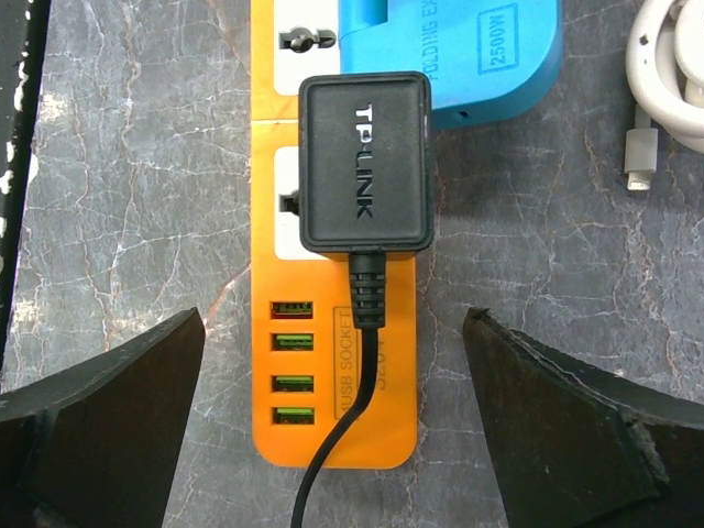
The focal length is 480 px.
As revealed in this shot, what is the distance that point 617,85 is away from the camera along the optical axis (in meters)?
0.17

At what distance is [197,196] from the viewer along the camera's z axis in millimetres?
175

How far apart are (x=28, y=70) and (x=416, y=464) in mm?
209

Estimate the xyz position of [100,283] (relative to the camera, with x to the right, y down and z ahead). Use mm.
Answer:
(-95, 7, 177)

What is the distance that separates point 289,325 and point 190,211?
6.7 centimetres

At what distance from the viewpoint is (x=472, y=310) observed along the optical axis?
155 millimetres

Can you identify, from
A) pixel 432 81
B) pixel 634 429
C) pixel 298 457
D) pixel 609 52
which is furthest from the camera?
pixel 609 52

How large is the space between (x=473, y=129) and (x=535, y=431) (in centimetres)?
10.8

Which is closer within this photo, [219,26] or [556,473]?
[556,473]

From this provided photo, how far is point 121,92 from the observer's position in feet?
0.58

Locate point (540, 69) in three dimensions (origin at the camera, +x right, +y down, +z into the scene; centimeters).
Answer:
(4.1, -4.3, 10.5)

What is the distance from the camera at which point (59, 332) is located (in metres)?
0.18

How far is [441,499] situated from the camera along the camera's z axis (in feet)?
0.55

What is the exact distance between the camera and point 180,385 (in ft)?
0.41

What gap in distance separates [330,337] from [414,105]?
0.07 meters

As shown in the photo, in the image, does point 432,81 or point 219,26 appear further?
point 219,26

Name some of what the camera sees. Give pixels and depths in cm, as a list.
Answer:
- blue plug [469,45]: 11.0 cm
- black TP-Link adapter [364,165]: 9.1 cm

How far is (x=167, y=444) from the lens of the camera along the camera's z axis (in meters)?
0.12
